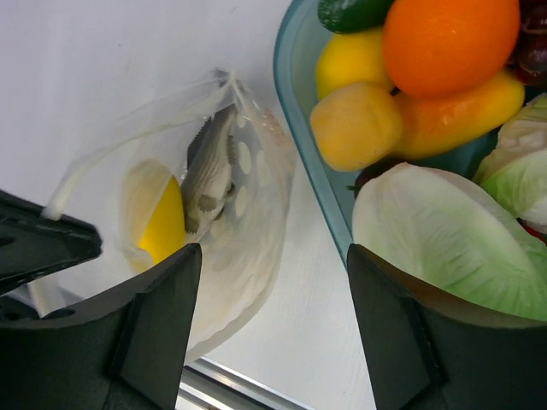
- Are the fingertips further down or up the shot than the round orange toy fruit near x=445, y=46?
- The fingertips are further down in the shot.
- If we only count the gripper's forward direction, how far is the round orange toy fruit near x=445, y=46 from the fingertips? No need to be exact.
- 11 centimeters along the approach axis.
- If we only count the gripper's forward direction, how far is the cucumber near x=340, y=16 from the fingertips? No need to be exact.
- 17 centimeters along the approach axis.
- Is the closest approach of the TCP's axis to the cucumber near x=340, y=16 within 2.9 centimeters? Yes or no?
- no
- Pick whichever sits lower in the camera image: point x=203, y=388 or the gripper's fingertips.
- Point x=203, y=388 is lower in the camera image.
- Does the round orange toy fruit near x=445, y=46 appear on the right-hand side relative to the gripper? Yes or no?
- yes
